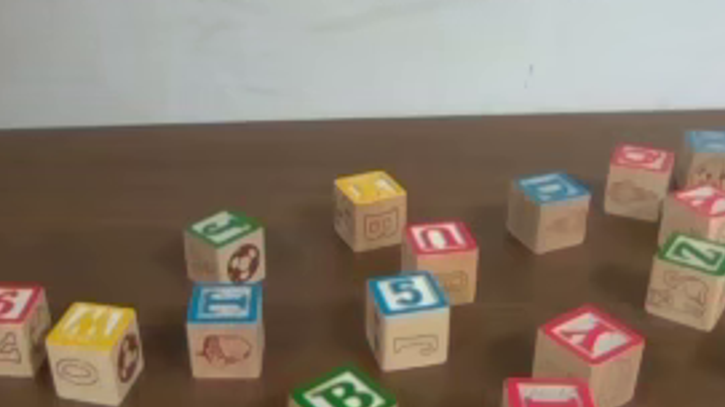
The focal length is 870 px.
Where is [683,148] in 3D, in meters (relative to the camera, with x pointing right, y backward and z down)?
(0.183, -0.524, -0.031)

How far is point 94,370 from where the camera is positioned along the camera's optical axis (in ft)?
1.143

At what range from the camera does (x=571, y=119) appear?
0.627m

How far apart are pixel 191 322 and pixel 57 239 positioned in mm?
160

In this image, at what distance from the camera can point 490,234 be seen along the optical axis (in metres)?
0.487

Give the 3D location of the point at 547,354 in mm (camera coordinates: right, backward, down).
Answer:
(73, -359, 61)

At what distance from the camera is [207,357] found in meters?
0.368

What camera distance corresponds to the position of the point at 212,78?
60.9 cm

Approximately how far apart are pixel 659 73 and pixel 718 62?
0.039 m

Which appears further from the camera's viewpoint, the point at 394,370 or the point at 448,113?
the point at 448,113

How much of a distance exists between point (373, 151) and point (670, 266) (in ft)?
0.745

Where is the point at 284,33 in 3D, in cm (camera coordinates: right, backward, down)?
(-5.4, -59.6, -11.6)

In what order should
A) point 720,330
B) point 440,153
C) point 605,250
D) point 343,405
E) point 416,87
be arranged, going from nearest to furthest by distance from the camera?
point 343,405, point 720,330, point 605,250, point 440,153, point 416,87

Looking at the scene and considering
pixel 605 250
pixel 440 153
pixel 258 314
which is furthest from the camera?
pixel 440 153

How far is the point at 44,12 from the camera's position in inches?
22.73

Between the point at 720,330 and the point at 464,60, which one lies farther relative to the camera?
the point at 464,60

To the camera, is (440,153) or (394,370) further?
(440,153)

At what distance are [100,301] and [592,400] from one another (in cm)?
24.1

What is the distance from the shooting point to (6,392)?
1.194 feet

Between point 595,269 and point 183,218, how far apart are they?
0.228 metres

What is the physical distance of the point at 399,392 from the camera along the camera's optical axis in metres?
0.369

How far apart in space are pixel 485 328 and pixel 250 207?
0.560 feet

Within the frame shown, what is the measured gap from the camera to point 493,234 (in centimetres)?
48.7
